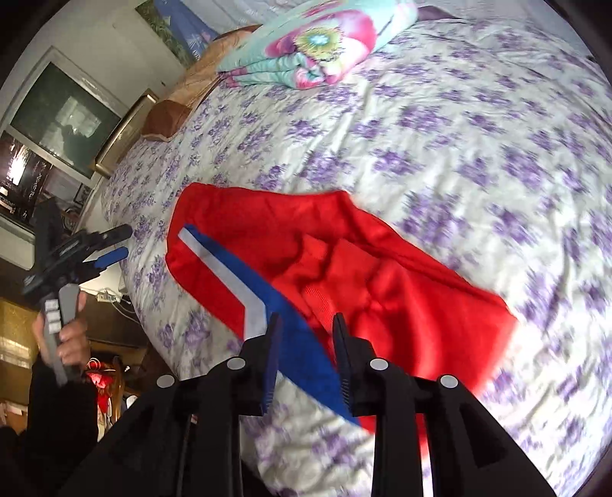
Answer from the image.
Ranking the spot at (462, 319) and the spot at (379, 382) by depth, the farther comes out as the spot at (462, 319).
